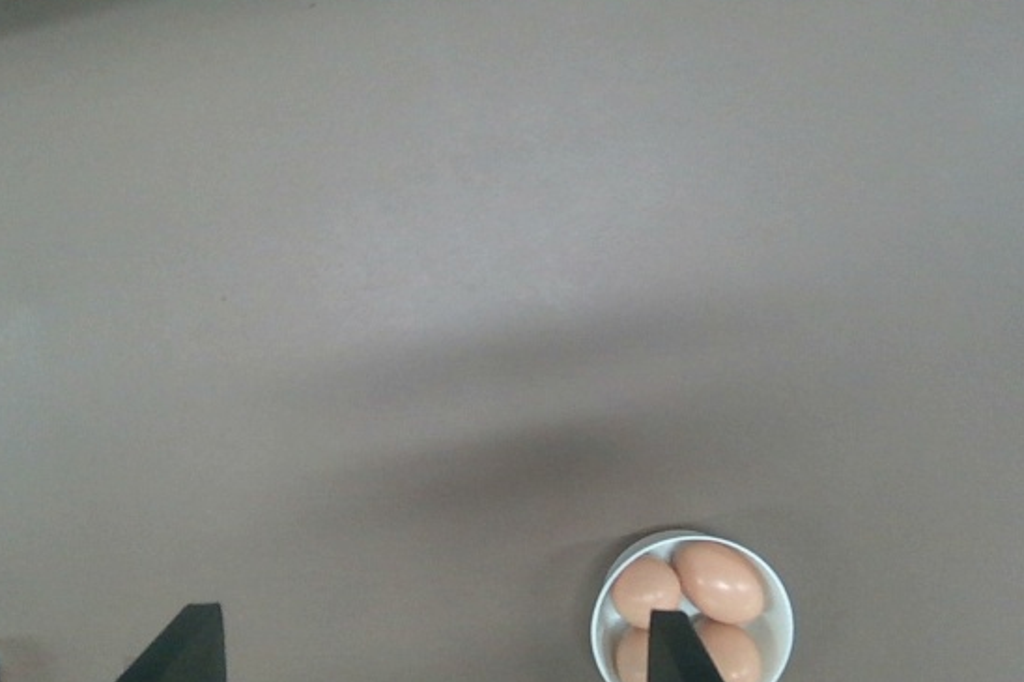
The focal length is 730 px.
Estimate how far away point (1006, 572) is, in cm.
46.5
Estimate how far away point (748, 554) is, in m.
0.42
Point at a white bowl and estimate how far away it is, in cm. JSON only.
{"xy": [770, 630], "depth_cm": 44.2}
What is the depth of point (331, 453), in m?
0.47
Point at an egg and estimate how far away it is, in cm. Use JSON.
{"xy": [720, 580], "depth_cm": 42.5}
